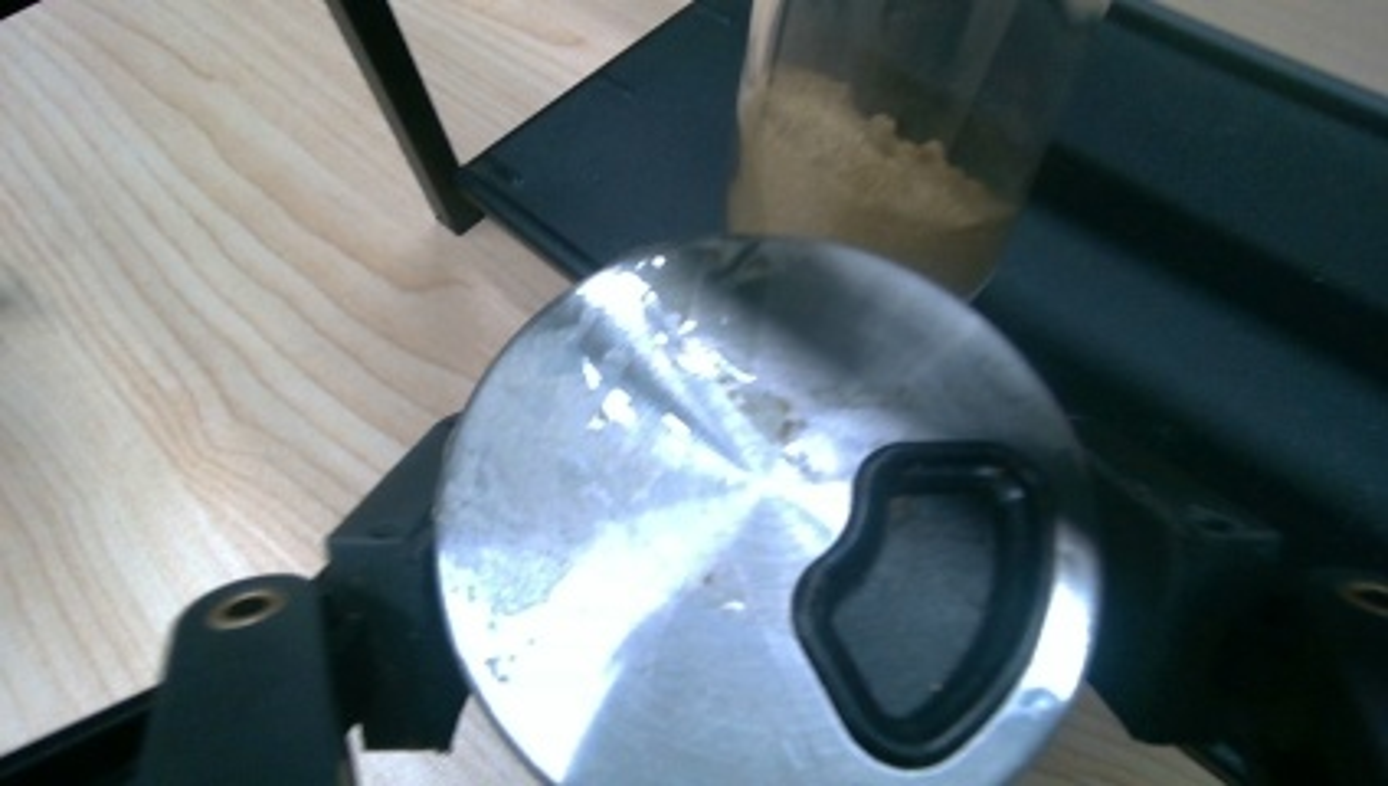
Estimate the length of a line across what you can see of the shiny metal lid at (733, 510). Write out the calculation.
Actual size ≈ 6.2 cm
Opposite edges: (437, 510), (1081, 510)
Size in the image = 1081 - 437 = 644 px
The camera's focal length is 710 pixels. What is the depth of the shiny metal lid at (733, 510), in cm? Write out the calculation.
Depth = focal length × actual size / size in the image = 710 × 6.2 / 644 = 6.8 cm
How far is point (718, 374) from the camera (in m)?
0.070
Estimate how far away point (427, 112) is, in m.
0.174
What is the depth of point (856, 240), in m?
0.141
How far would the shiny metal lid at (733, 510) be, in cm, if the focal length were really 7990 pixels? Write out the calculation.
Depth = focal length × actual size / size in the image = 7990 × 6.2 / 644 = 76.9 cm
